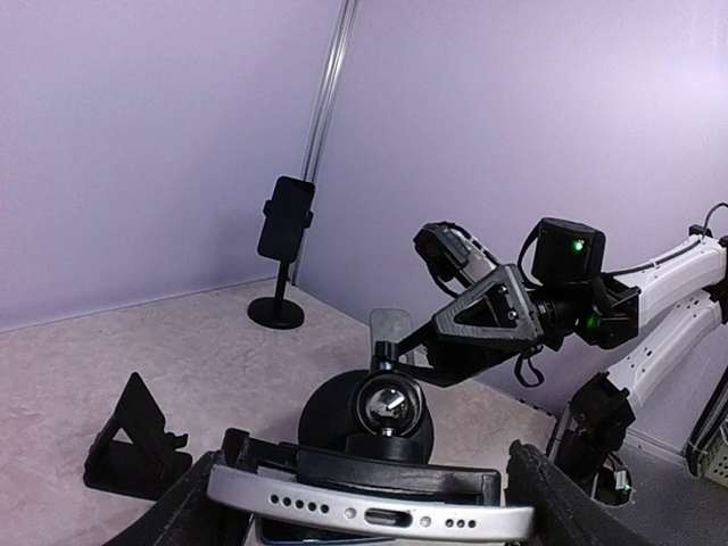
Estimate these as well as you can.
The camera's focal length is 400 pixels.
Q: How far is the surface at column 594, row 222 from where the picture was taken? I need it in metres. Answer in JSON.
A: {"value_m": 0.631}
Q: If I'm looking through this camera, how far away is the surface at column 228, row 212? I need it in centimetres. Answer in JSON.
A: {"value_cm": 81.6}
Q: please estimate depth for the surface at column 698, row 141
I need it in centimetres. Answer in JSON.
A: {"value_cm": 49.4}
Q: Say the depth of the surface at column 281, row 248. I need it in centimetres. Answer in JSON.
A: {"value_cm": 68.9}
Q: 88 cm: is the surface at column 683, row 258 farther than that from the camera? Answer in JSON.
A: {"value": false}
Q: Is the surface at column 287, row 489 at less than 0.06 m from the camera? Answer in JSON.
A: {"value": false}
